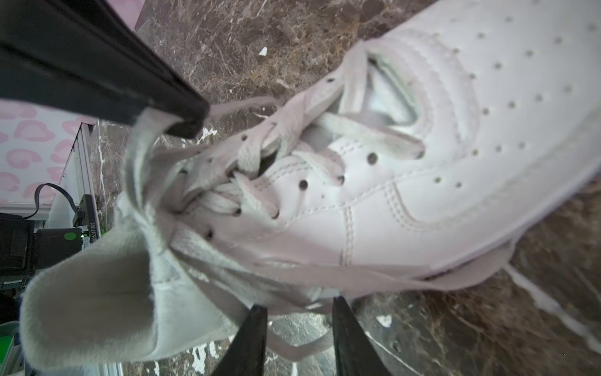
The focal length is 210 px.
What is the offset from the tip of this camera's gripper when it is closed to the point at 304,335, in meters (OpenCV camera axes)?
(0.004, 0.049, 0.058)

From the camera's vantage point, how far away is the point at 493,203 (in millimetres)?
72

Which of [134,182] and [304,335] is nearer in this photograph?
[134,182]

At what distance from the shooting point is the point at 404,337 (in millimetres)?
119

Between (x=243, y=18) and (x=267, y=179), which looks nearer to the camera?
(x=267, y=179)

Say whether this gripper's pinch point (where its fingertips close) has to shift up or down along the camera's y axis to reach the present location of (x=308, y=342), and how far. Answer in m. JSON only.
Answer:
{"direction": "down", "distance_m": 0.051}

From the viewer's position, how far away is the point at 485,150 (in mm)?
66

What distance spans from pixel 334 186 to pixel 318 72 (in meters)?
0.129

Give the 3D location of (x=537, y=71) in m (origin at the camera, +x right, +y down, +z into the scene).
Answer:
(0.070, -0.032, 0.062)

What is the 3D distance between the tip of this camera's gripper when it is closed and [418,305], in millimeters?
72

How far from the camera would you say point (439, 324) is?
0.112 metres

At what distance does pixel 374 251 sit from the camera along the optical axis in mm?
82

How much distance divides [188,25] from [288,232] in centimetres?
34.8

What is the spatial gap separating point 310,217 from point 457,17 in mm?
79

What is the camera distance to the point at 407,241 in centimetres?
8.0

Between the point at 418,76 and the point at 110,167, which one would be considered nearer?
the point at 418,76

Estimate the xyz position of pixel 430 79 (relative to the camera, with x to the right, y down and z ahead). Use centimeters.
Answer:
(4.1, -3.2, 6.6)

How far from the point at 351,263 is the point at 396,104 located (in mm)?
57

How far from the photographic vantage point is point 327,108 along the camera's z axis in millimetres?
76

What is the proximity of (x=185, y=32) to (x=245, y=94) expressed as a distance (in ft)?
0.584

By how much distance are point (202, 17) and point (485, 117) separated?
0.340 metres

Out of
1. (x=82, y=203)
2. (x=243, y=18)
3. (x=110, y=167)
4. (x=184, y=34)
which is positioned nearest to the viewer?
(x=243, y=18)

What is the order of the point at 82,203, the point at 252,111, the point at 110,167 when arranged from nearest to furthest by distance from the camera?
the point at 252,111 < the point at 110,167 < the point at 82,203

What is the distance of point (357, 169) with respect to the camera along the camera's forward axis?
2.87 inches

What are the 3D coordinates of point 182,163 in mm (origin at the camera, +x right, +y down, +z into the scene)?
(-42, -8, 76)

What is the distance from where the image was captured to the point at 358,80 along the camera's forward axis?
0.071 metres

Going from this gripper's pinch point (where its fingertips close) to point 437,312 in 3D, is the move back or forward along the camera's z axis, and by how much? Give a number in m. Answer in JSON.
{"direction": "forward", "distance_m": 0.018}
